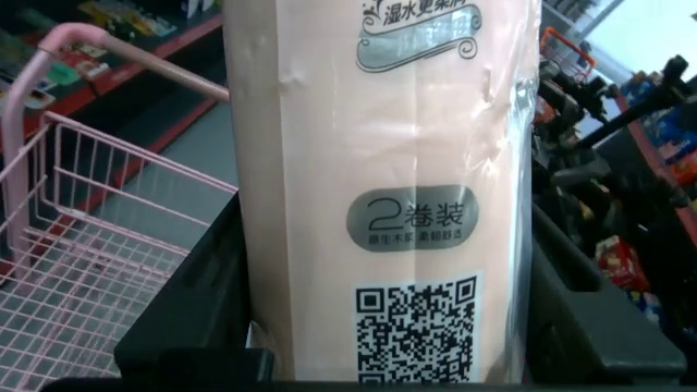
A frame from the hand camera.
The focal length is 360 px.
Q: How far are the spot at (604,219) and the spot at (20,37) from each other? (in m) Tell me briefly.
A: I'd say 1.67m.
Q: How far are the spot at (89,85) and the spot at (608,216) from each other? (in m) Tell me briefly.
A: I'd say 1.46m.
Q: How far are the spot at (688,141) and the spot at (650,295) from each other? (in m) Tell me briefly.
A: I'd say 0.55m.
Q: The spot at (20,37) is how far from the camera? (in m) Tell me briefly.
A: Close to 1.00m.
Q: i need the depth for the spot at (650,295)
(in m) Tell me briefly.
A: Estimated at 1.13m.
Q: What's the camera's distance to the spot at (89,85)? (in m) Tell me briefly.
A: The spot at (89,85) sits about 1.00m away.
